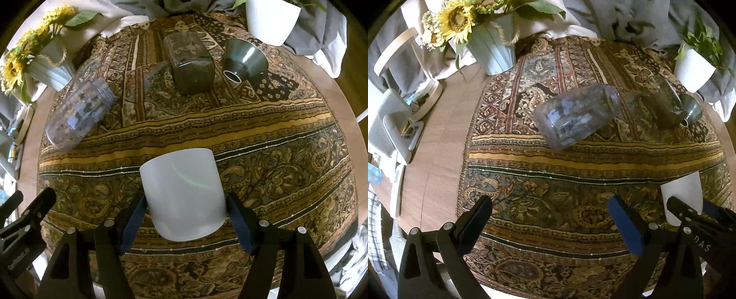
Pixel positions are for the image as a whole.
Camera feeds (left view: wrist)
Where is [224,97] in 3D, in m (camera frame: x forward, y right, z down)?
(0.185, 0.055, -0.085)

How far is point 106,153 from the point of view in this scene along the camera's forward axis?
17.8cm

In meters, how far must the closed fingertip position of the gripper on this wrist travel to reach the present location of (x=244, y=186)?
0.07

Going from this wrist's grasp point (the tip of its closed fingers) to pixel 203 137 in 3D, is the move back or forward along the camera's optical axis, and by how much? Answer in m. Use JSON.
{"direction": "forward", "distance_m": 0.040}

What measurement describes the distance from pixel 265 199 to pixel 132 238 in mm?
141

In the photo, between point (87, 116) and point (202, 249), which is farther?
point (87, 116)

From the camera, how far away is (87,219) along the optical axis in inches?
6.02

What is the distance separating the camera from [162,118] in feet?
0.60

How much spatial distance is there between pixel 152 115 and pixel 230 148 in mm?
113

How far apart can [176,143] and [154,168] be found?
0.08 metres

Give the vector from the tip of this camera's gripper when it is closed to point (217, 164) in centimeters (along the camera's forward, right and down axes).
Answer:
(2.9, 3.5, -2.8)

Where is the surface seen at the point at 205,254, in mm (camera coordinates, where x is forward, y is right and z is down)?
(129, 21, 107)

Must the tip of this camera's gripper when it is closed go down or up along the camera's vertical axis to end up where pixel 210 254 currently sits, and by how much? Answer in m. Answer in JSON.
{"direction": "down", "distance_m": 0.071}

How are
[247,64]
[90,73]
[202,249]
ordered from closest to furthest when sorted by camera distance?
1. [202,249]
2. [247,64]
3. [90,73]

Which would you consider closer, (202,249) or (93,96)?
(202,249)

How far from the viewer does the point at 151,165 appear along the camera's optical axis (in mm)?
99

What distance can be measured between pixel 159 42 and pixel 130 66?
103mm

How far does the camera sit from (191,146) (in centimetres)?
16.8

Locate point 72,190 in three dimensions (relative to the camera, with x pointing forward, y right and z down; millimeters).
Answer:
(169, -182, 53)

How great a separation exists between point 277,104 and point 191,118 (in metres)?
0.14

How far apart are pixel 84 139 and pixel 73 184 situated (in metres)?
0.08

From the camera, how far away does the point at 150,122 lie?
7.25 inches

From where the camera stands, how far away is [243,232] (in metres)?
0.07

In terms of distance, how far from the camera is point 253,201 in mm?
141

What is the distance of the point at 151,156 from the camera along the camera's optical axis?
0.556 feet

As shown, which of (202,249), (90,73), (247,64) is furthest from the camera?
(90,73)

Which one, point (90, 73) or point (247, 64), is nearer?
point (247, 64)
